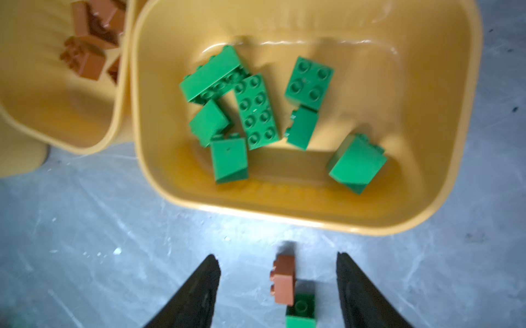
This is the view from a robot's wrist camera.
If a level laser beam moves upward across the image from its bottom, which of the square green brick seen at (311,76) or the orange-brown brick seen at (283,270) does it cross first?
the orange-brown brick

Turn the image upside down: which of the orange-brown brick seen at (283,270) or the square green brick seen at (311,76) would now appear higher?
the orange-brown brick

